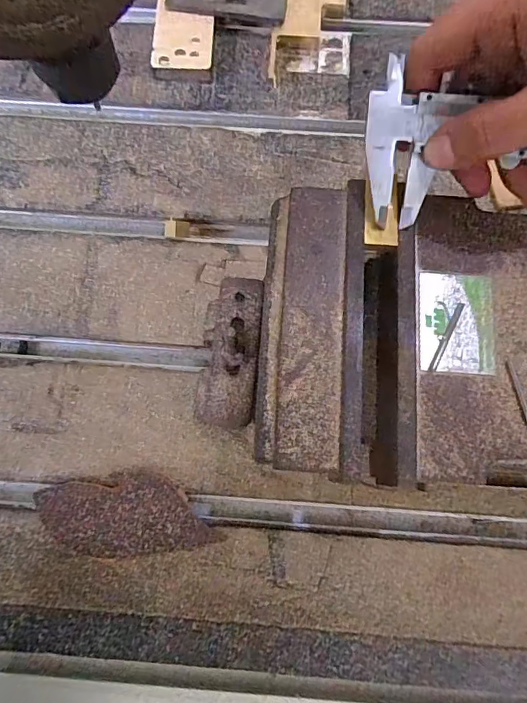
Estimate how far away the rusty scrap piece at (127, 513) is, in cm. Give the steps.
Endpoints: (35, 496), (218, 538)
Real size ~ 12.0 cm
Size in pixels = sqrt((218 - 35)**2 + (538 - 496)**2) = 188 px
Focal length ~ 470 px
Depth = focal length * real size / size in pixels = 470 * 12.0 / 188 = 30.0 cm
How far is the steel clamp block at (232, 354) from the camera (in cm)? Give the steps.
Endpoints: (236, 277), (223, 429)
Real size ~ 10.2 cm
Size in pixels = sqrt((236 - 223)**2 + (429 - 277)**2) = 153 px
Depth = focal length * real size / size in pixels = 470 * 10.2 / 153 = 31.3 cm
